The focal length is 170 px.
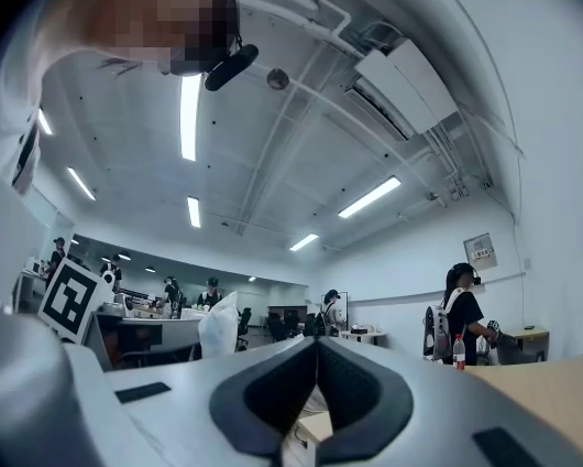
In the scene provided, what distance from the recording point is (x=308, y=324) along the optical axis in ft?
10.350

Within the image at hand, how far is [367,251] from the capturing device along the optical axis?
3841 millimetres

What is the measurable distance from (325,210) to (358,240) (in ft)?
4.247

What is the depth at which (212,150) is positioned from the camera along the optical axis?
9.503ft

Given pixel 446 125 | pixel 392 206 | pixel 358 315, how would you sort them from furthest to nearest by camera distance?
pixel 358 315
pixel 392 206
pixel 446 125

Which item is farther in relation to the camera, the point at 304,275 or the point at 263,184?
the point at 304,275

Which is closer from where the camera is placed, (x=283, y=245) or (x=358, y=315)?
(x=358, y=315)

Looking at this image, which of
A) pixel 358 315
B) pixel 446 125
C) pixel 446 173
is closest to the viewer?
pixel 446 125

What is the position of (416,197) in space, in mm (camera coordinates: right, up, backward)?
(2313, 739, -2596)

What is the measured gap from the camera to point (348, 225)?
403.5cm

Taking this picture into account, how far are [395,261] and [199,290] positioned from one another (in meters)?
6.494

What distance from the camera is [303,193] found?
3398 millimetres

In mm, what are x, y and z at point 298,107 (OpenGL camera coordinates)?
(47, 1703, -2003)

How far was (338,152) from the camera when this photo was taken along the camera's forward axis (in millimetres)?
2474

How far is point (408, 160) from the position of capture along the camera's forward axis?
2000mm

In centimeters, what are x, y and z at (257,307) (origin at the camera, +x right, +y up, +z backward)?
(-118.9, -248.2, -529.7)

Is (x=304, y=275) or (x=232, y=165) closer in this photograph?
(x=232, y=165)

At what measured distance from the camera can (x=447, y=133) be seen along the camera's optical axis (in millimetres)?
1425

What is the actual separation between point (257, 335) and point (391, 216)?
17.720 ft

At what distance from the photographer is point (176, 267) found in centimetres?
574.5

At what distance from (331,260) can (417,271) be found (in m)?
2.749

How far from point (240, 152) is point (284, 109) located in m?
1.252

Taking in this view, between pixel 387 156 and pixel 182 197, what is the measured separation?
482.6 centimetres
